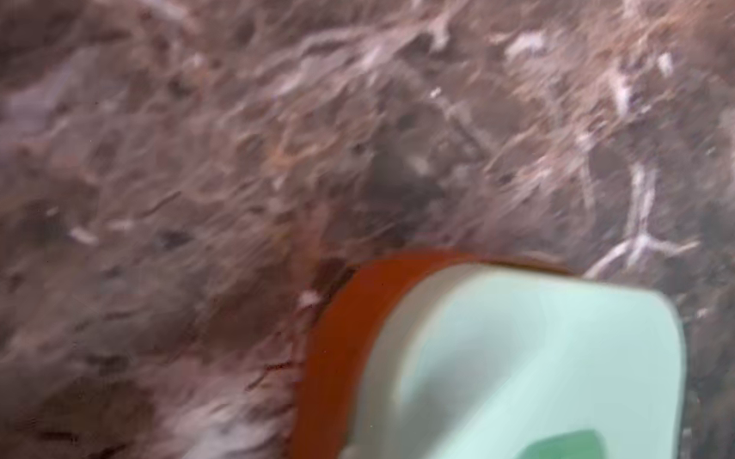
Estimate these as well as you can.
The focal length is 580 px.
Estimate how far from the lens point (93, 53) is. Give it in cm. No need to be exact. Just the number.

9

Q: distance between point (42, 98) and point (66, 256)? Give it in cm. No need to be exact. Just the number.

2

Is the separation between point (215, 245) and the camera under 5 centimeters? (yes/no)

No.

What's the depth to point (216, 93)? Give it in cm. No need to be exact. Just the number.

10

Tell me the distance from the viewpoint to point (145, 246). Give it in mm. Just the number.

100

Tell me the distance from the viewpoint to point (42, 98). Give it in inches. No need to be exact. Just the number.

4

